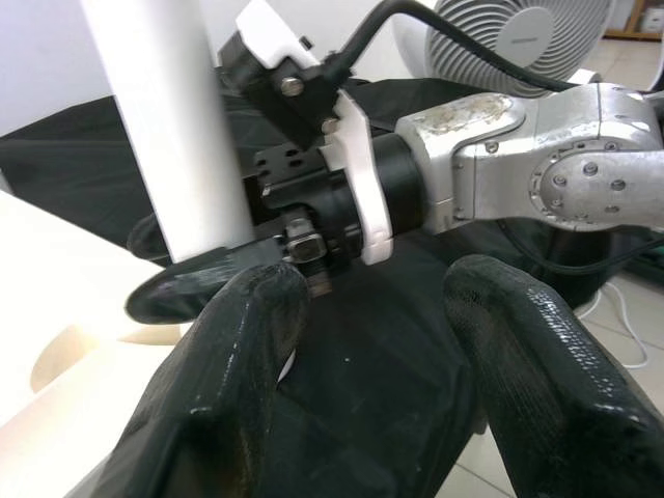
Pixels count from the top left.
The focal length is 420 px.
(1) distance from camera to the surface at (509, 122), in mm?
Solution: Its depth is about 183 mm.
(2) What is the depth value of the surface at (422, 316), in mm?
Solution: Approximately 225 mm.
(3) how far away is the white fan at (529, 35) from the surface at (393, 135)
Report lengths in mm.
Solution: roughly 399 mm
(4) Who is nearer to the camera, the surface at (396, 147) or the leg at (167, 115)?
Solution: Should be the leg at (167, 115).
